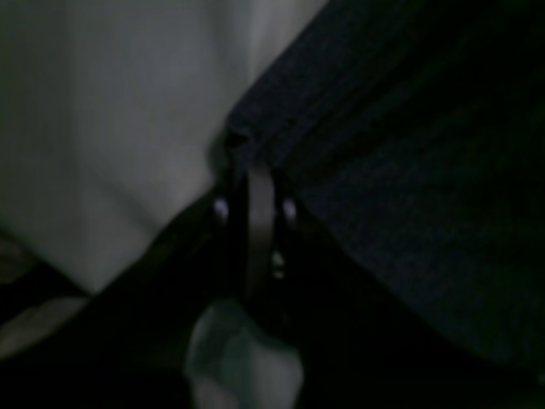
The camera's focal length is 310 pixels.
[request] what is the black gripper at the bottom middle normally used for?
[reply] it's used for grabbing and holding things.
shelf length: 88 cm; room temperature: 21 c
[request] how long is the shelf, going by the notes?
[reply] 88 cm
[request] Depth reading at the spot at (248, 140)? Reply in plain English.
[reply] Maybe 112 mm.
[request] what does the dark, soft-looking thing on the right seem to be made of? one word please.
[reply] fabric
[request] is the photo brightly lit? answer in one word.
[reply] no
